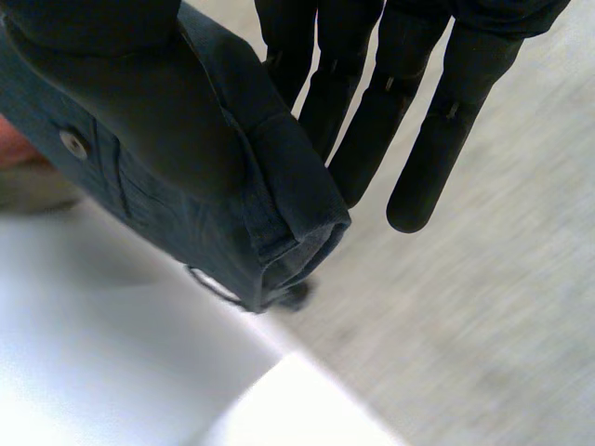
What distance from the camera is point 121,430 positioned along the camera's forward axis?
0.905 feet

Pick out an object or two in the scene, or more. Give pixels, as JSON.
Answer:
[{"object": "hem", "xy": [271, 224]}]

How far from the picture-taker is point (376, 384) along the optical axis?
539 millimetres

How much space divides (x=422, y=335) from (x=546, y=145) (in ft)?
0.996

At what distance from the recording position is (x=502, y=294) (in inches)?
18.96

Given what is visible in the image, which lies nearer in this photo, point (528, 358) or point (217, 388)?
point (217, 388)

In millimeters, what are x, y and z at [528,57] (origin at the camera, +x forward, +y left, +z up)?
(486, -314, 219)

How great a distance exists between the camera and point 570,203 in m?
0.458

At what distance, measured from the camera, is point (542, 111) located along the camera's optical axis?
1.563 ft

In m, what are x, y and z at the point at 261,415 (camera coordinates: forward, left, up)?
(0.380, 0.034, -0.205)

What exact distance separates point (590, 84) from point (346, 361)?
1.631 feet

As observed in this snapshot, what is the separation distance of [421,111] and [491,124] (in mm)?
97

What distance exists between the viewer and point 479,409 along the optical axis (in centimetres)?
48.4

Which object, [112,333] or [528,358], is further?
[528,358]

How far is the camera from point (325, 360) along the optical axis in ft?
1.871

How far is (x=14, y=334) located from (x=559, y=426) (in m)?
0.597

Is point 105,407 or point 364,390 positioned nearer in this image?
point 105,407

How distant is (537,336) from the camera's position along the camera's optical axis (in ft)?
1.516
